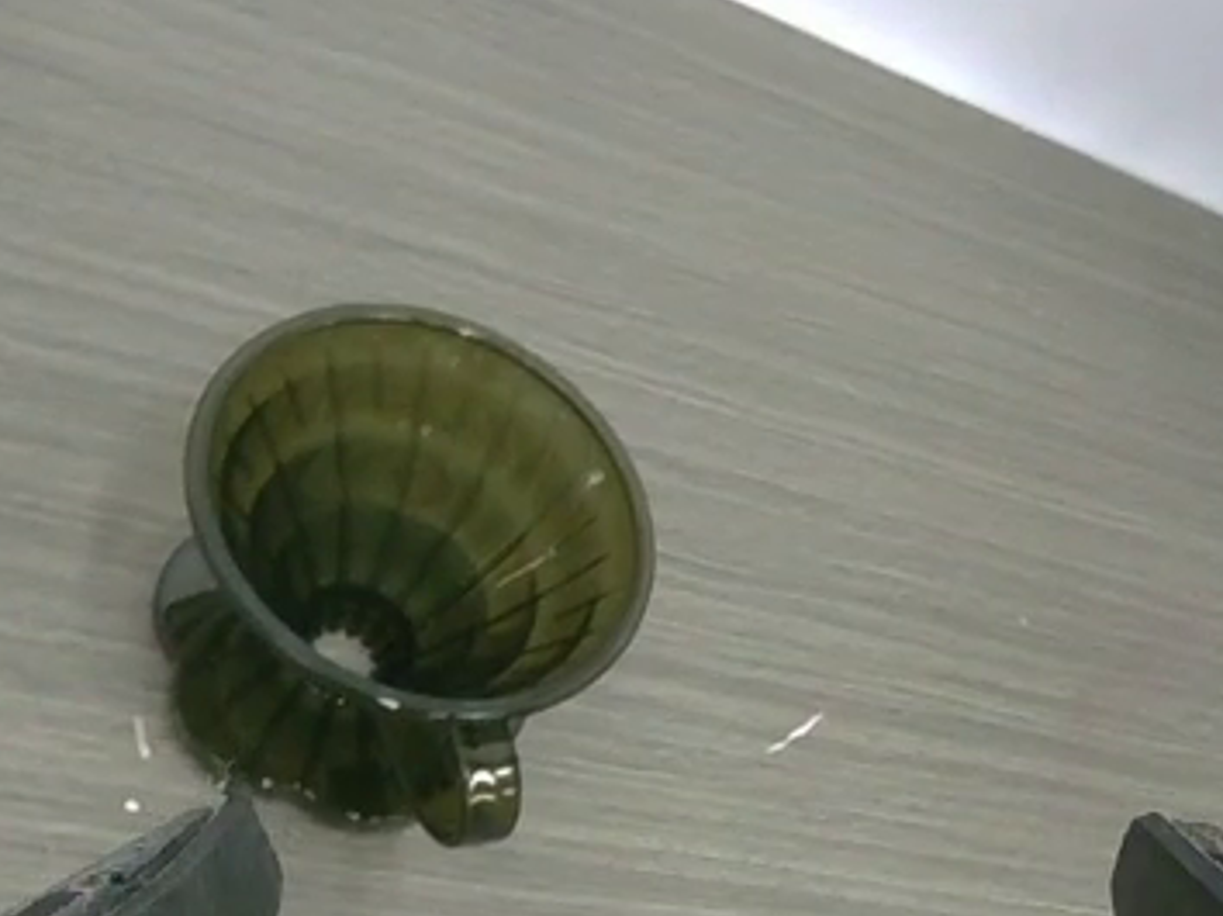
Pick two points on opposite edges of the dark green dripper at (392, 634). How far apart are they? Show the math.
Real size: about 12.3 cm
Edge pixels: (352, 822), (460, 322)
Size in pixels = sqrt((460 - 352)^2 + (822 - 322)^2) = 512 px
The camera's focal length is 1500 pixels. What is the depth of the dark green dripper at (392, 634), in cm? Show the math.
Distance from the camera = focal length * real size / size in pixels = 1500 * 12.3 / 512 = 36.0 cm
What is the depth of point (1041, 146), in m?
0.664
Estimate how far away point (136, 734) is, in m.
0.358
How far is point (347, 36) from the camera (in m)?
0.495
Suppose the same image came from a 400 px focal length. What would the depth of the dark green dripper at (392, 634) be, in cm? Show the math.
Distance from the camera = focal length * real size / size in pixels = 400 * 12.3 / 512 = 9.6 cm
